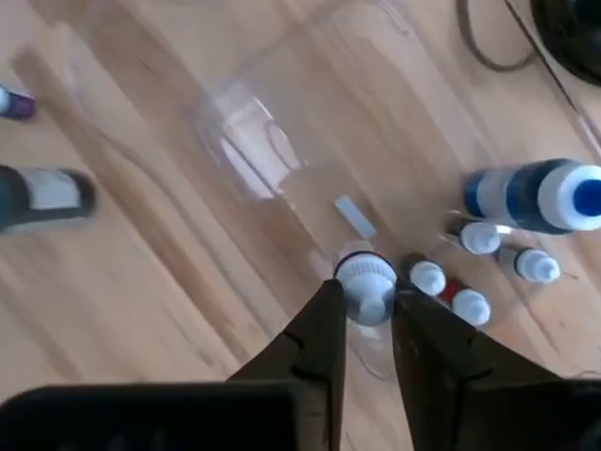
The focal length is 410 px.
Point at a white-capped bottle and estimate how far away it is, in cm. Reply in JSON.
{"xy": [530, 263], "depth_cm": 22.8}
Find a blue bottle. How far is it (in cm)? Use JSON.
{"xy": [557, 196], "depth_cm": 16.9}
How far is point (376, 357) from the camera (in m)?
0.271
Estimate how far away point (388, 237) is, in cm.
26.4
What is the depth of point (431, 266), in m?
0.230
